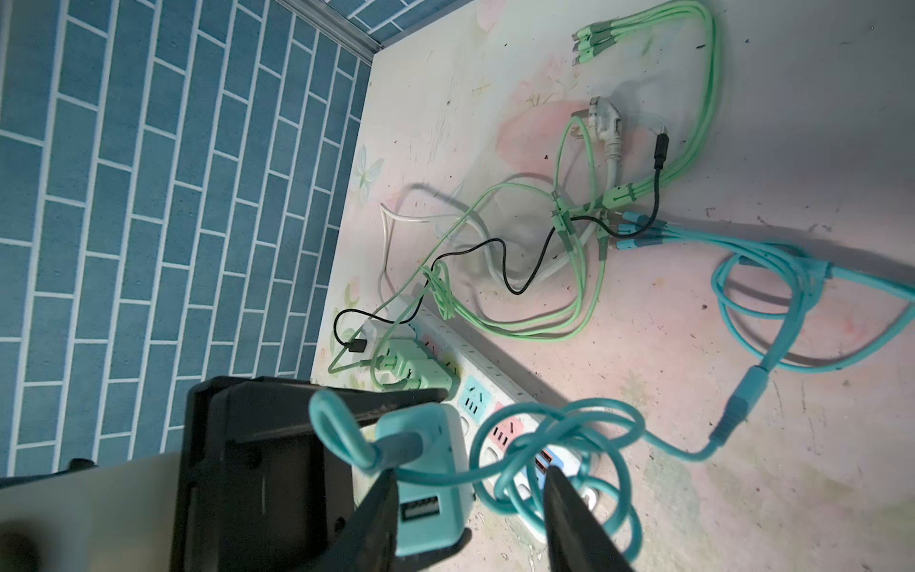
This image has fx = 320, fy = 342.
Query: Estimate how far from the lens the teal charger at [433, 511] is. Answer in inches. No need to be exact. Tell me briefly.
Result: Somewhere near 4 inches.
